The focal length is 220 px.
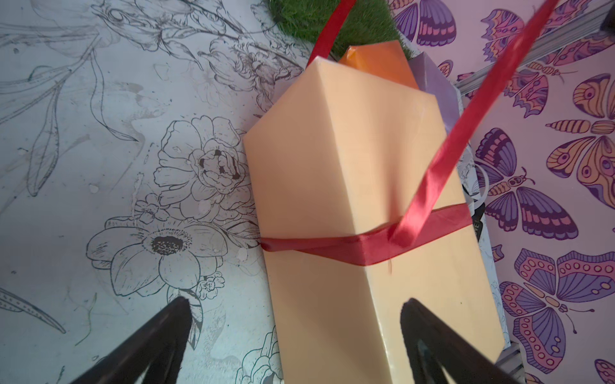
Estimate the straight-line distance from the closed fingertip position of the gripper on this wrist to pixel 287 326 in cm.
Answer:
11.7

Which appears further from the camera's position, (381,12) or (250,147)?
(381,12)

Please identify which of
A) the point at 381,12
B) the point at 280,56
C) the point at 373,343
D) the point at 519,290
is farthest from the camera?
the point at 519,290

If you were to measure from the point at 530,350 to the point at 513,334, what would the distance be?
3.5cm

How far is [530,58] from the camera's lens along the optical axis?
2.074ft

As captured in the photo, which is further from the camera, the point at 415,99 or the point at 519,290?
the point at 519,290

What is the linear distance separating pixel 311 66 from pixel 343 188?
77 mm

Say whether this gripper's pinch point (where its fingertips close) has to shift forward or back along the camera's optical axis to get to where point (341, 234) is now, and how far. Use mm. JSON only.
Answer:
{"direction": "forward", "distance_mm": 35}

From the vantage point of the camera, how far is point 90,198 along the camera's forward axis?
161mm

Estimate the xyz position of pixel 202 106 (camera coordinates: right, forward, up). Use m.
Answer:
(-0.098, 0.223, 0.079)

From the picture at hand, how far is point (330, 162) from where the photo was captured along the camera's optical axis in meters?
0.13

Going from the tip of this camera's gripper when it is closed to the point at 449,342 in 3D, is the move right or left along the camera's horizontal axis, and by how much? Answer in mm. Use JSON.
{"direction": "right", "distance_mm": 47}

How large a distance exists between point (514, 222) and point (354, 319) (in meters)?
0.75

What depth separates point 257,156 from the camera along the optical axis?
209 mm

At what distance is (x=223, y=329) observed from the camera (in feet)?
0.63

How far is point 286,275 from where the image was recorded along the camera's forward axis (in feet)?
0.61

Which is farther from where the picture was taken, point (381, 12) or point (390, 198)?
point (381, 12)

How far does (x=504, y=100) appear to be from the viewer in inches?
26.48

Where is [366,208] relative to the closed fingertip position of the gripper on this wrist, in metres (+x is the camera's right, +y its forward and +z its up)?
(0.042, 0.035, 0.039)

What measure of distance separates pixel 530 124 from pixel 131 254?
0.94m

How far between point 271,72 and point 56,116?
0.691ft

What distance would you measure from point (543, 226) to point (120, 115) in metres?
0.89

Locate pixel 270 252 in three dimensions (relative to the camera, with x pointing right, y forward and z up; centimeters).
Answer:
(-2.6, 20.4, -5.7)

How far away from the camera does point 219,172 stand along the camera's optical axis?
0.717ft

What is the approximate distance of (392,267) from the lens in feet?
0.43

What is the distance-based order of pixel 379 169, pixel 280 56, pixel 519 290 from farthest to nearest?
pixel 519 290, pixel 280 56, pixel 379 169

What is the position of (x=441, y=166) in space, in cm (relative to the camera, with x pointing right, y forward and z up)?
(9.1, 13.5, 1.3)
